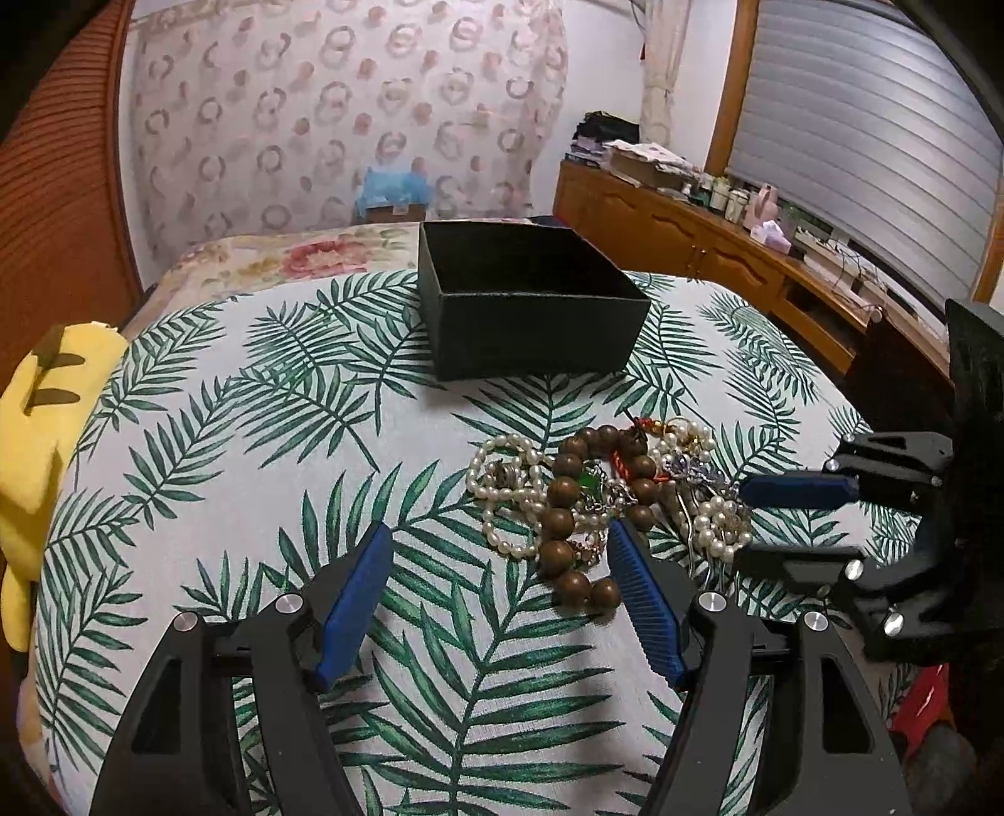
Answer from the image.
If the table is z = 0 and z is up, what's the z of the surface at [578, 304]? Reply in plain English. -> Measured up from the table, the surface at [578, 304] is at 0.052 m.
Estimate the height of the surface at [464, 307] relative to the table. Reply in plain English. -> The surface at [464, 307] is 0.050 m above the table.
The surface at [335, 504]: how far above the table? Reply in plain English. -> The surface at [335, 504] is 0.000 m above the table.
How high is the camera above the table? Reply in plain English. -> The lens's height over the table is 0.145 m.
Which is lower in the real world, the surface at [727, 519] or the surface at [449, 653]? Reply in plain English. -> Of the surface at [727, 519] and the surface at [449, 653], the surface at [449, 653] is lower.
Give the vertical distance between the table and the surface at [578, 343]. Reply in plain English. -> Measured up from the table, the surface at [578, 343] is at 0.025 m.
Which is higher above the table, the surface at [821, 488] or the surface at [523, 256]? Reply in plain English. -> The one that's higher is the surface at [821, 488].
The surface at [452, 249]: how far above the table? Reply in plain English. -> Relative to the table, the height of the surface at [452, 249] is 0.036 m.
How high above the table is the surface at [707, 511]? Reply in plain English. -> Measured up from the table, the surface at [707, 511] is at 0.022 m.
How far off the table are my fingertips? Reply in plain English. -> To bring its tips level with the table, the hand must descend 0.027 m.
